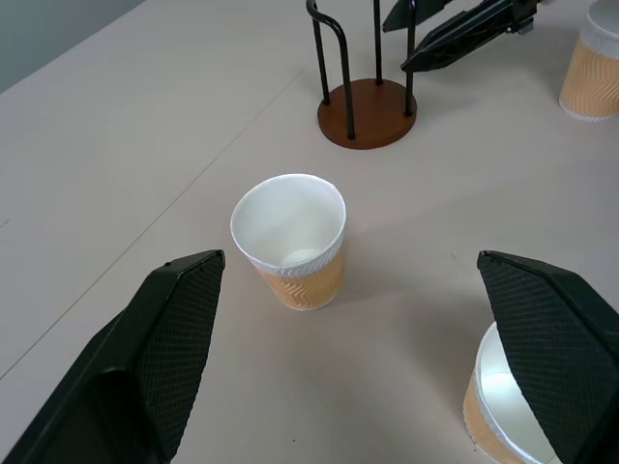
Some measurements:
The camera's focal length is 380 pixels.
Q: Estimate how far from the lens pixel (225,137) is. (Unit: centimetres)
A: 43.4 centimetres.
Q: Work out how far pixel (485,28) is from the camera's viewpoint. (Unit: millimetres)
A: 271 millimetres.
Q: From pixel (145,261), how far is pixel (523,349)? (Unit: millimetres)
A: 338 millimetres.
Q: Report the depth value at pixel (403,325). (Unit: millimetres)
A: 280 millimetres.
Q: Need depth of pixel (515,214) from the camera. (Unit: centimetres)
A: 31.5 centimetres.
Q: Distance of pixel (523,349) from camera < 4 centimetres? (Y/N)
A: N.
